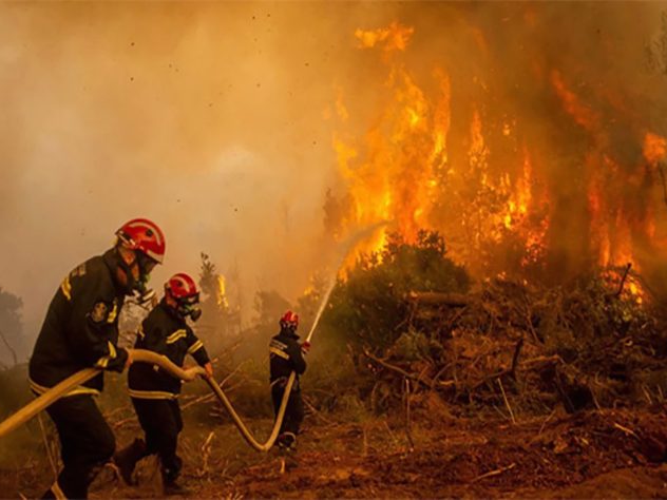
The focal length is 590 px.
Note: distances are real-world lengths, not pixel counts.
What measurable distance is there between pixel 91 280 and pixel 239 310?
2672cm

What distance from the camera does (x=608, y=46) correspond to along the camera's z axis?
23.3 meters

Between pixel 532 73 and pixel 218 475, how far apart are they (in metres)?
21.4

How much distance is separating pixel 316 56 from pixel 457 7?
6.48 meters

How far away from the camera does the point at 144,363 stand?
6.51 metres

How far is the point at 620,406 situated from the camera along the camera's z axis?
995cm

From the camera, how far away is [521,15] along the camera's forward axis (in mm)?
24785

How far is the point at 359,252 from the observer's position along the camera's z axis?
890 inches

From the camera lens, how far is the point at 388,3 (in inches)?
1010

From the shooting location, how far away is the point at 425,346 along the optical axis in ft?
38.9

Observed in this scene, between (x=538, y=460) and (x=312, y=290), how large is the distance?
59.2 ft

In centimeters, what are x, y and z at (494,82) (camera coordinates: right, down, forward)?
(658, -684, 2432)

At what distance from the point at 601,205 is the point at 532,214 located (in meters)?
2.36

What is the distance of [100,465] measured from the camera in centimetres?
475

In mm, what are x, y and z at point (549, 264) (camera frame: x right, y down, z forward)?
(7728, 511, 21343)

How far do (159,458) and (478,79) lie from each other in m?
21.6

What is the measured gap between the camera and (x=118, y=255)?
488 cm

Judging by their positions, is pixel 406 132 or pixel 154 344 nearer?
pixel 154 344

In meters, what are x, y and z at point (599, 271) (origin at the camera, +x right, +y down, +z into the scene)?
(7.99, 0.65, 17.91)

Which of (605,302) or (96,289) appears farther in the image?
(605,302)

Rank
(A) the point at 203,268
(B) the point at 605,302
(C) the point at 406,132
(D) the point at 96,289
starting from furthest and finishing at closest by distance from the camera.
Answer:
(A) the point at 203,268, (C) the point at 406,132, (B) the point at 605,302, (D) the point at 96,289

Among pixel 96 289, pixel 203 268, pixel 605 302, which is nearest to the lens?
pixel 96 289
